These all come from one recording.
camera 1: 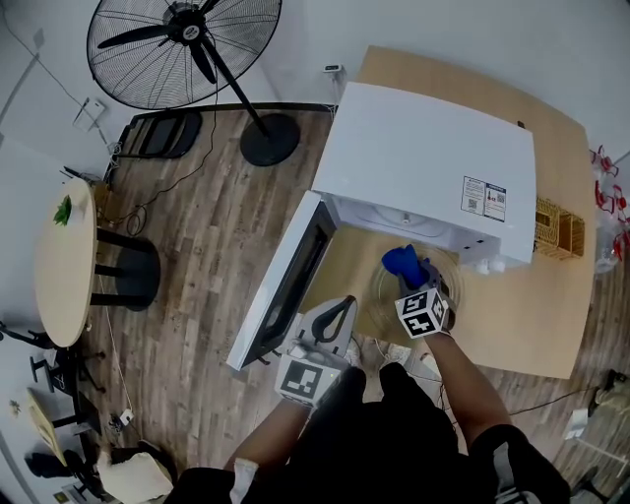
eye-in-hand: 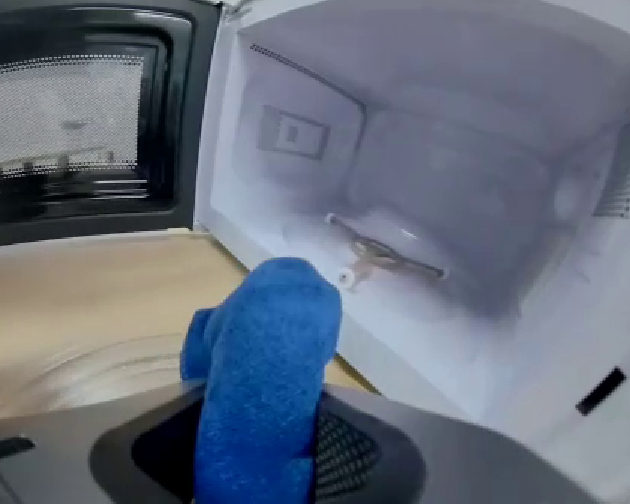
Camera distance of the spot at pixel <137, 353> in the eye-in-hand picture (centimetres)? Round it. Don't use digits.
Ten centimetres
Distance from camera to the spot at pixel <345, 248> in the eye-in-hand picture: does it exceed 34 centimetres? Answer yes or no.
No
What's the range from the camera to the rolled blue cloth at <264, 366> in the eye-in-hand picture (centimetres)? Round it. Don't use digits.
Seven centimetres
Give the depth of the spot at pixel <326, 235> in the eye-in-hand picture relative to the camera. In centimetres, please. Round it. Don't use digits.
Twenty-seven centimetres
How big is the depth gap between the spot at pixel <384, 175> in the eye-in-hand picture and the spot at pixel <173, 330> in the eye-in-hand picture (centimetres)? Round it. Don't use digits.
Twenty-five centimetres
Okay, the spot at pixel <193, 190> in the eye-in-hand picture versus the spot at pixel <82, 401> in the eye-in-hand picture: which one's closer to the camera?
The spot at pixel <82, 401> in the eye-in-hand picture
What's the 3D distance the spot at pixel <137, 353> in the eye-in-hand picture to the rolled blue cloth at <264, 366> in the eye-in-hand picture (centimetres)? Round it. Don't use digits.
Nine centimetres
